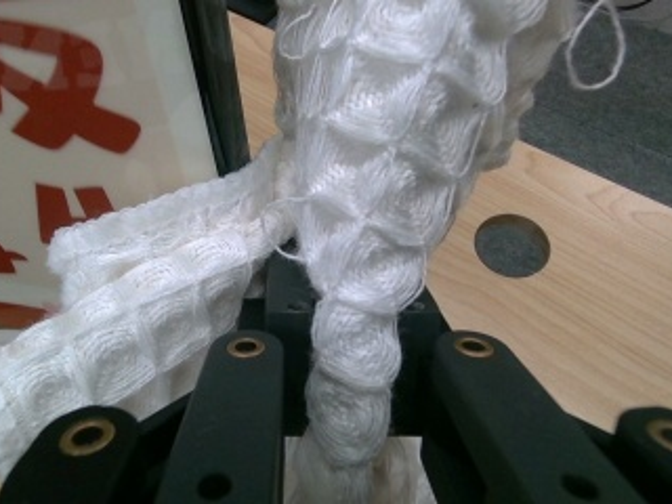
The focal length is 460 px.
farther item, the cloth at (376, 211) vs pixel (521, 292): pixel (521, 292)
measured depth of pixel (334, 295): 8 centimeters
